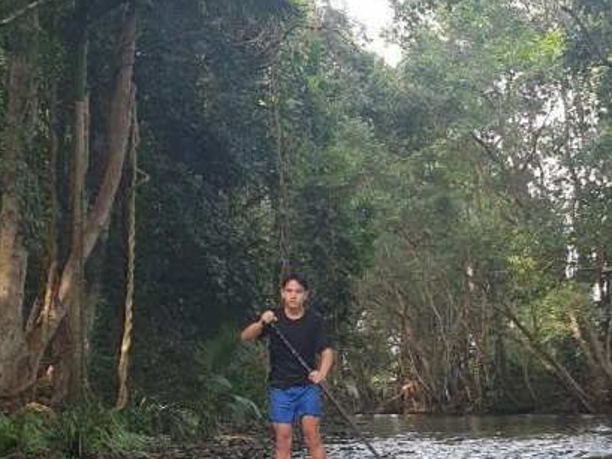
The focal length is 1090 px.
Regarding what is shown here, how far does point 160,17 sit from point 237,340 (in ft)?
23.2

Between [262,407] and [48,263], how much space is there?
973 centimetres

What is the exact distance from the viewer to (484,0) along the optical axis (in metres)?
40.8

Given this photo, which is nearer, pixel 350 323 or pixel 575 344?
pixel 350 323

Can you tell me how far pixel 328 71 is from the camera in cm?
3892

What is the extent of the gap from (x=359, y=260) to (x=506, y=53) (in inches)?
539

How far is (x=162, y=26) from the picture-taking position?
21455 mm

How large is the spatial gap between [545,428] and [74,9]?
14.6 metres

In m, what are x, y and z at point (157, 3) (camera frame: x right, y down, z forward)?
(-2.61, -3.99, 19.42)

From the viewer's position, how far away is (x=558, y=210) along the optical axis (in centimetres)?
3584

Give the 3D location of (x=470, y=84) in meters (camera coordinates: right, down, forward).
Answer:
(5.97, -5.27, 39.15)

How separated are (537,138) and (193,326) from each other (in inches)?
780

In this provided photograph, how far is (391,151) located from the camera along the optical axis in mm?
40160

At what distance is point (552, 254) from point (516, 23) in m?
17.3

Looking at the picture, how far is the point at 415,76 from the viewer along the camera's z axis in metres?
39.4

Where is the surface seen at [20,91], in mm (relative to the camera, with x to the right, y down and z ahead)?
(-4358, -2106, 16974)

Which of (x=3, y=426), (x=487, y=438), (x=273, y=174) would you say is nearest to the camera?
(x=3, y=426)

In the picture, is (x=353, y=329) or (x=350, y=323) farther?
(x=353, y=329)

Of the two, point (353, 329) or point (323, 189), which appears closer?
point (323, 189)

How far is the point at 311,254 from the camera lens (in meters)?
28.3

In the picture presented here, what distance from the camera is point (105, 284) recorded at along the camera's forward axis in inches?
874

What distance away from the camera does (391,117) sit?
130 ft

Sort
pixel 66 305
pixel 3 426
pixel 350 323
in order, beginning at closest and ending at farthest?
pixel 3 426 → pixel 66 305 → pixel 350 323
